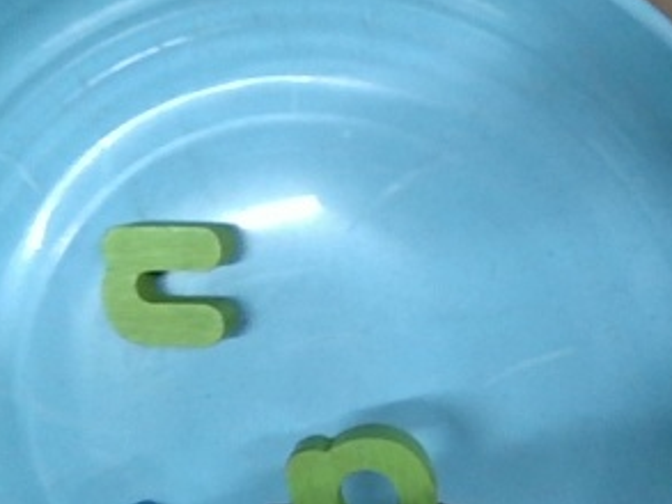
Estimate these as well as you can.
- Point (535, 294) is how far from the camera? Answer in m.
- 0.167 m
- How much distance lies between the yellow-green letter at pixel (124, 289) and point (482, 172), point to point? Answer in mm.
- 72 mm
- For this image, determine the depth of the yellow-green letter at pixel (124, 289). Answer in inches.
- 6.9 in
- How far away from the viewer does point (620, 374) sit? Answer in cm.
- 16.5 cm
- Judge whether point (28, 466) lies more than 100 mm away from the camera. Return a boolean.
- true
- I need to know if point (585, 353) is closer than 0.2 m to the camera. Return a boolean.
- true
